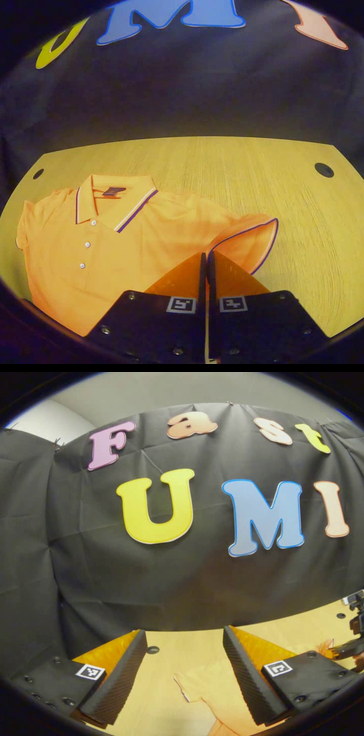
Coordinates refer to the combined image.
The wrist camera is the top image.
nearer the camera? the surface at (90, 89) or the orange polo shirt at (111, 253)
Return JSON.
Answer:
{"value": "orange polo shirt at (111, 253)"}
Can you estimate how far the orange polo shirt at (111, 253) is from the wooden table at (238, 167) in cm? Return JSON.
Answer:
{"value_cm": 29.5}
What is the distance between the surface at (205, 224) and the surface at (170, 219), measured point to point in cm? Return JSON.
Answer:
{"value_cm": 5.4}
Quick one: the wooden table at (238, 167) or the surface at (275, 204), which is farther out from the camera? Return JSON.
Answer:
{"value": "wooden table at (238, 167)"}
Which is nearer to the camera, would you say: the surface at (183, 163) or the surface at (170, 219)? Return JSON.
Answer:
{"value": "surface at (170, 219)"}
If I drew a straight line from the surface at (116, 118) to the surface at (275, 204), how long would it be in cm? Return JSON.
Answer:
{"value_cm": 46.7}
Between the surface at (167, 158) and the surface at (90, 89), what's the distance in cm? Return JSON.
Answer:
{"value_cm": 33.9}
